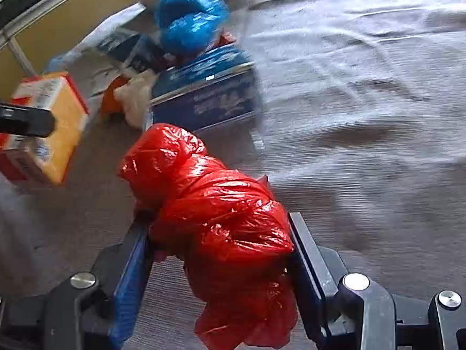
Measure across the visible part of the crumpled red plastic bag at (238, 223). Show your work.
Real size ≈ 3.8 cm
Edges: (176, 257), (279, 202)
Size in pixels = sqrt((279 - 176)^2 + (257 - 202)^2) = 117 px
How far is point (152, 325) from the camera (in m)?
0.16
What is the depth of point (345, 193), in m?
0.18
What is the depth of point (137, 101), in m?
0.28
